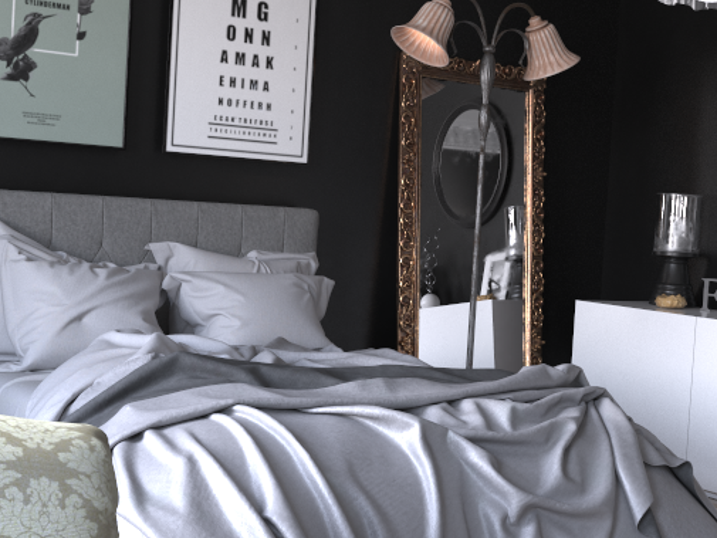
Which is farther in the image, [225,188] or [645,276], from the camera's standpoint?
[645,276]

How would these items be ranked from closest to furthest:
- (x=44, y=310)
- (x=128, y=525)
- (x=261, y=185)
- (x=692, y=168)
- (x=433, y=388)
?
(x=128, y=525)
(x=433, y=388)
(x=44, y=310)
(x=261, y=185)
(x=692, y=168)

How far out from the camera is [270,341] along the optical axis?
17.2 ft

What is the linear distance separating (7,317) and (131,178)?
1062mm

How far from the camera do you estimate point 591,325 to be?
678 centimetres

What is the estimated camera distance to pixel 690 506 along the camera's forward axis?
13.9 feet

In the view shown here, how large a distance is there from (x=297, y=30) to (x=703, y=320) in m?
2.51

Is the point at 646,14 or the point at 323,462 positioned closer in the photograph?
the point at 323,462

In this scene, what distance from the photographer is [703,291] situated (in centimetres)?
694

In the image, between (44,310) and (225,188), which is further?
(225,188)

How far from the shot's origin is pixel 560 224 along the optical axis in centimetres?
748

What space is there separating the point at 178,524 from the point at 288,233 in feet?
10.3

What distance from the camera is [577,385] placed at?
189 inches

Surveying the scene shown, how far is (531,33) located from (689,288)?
5.47 ft

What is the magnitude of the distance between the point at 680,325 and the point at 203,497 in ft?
11.2

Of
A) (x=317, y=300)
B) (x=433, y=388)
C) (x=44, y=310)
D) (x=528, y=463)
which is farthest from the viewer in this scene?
(x=317, y=300)

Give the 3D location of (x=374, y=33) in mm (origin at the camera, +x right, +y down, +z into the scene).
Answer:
(87, -1256, 6746)

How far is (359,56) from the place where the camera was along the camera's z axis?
6.71 m

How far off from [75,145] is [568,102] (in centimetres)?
299

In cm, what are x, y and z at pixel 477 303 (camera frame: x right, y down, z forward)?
(67, 19, 704)

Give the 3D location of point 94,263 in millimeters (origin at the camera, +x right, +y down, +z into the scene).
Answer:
(-1192, -26, 5889)

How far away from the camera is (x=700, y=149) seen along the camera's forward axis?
699 cm

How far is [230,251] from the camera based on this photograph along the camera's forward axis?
6.23 m
